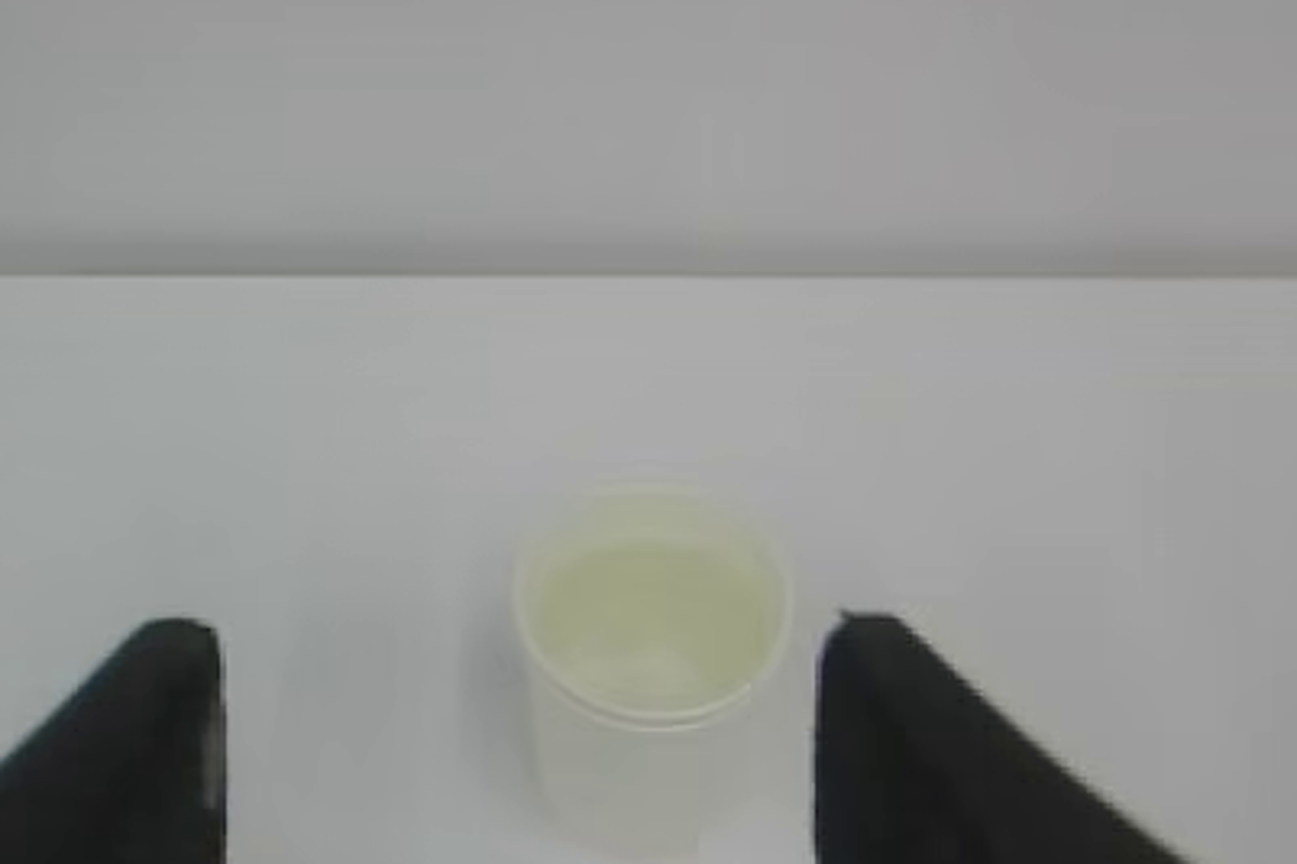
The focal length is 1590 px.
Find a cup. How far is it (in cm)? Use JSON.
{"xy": [654, 603], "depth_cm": 45.9}
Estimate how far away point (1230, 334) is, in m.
0.619
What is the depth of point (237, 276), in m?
0.672
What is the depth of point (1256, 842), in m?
0.453
